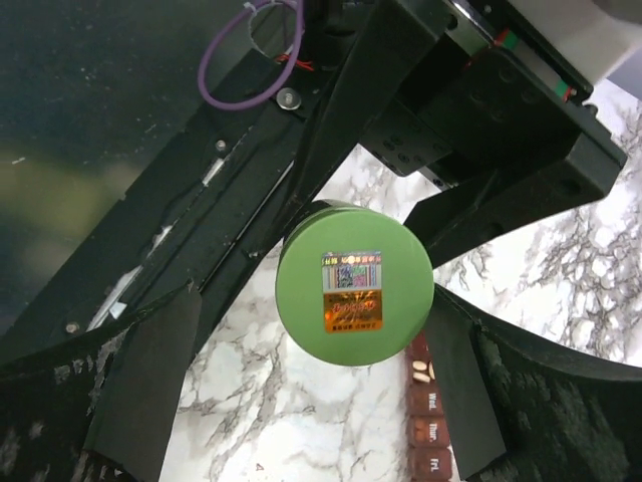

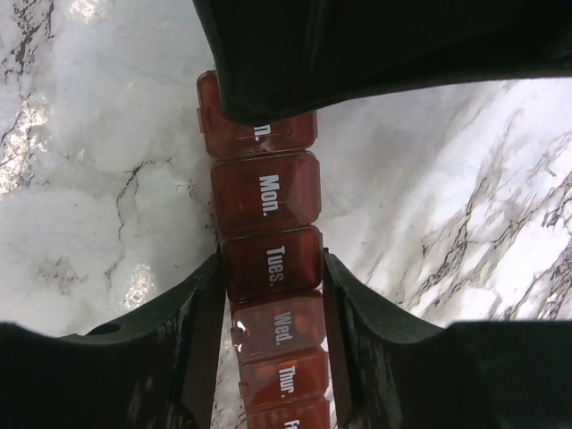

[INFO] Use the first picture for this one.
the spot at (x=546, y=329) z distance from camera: 46 centimetres
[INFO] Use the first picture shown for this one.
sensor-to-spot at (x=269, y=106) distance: 47 centimetres
